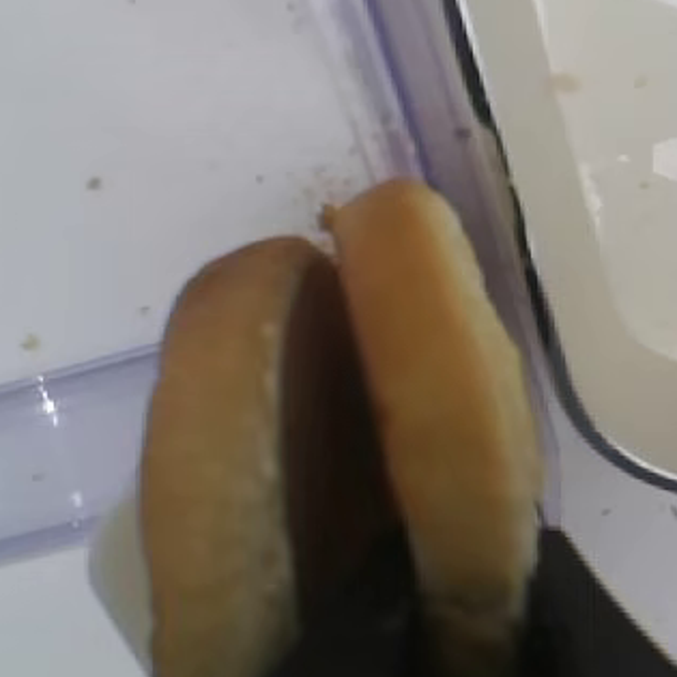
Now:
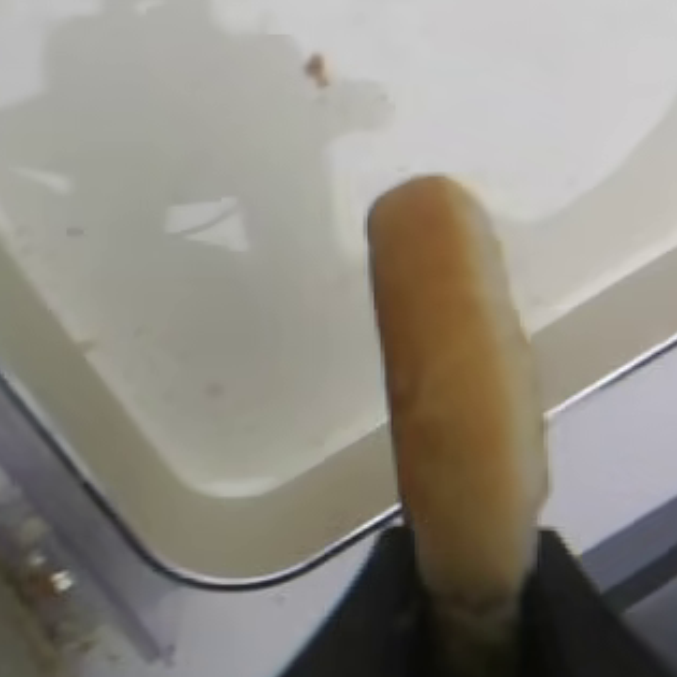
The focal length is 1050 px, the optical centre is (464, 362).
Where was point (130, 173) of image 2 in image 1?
out of view
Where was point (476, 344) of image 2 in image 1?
moved
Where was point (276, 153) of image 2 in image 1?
out of view
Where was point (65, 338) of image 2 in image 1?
[543, 62]
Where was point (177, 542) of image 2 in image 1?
[596, 394]
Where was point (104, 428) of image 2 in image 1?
[548, 208]
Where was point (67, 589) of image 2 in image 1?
hidden
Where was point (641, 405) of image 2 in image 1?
out of view
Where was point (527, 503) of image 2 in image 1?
moved
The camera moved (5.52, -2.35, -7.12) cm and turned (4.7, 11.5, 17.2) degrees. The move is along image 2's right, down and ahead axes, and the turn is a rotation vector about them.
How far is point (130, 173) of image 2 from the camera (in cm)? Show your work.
In image 1: out of view, so can't triangulate
Depth by eye ≈ 22.1 cm
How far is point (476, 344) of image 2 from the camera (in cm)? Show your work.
In image 1: it moved, so can't triangulate
Depth by eye ≈ 10.2 cm
